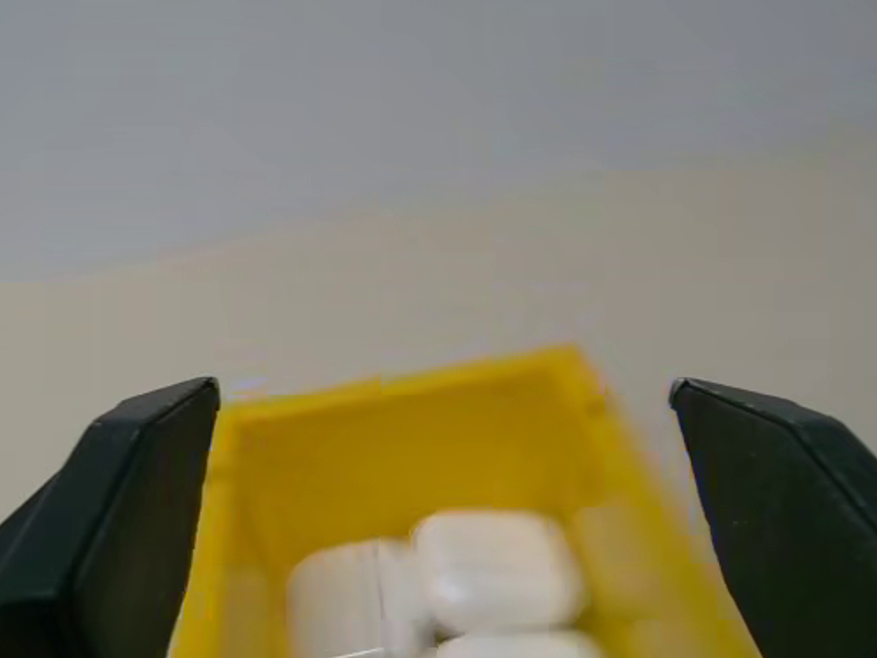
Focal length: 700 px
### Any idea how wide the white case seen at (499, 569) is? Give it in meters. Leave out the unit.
0.046

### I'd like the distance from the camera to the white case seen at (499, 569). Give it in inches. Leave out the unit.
8.1

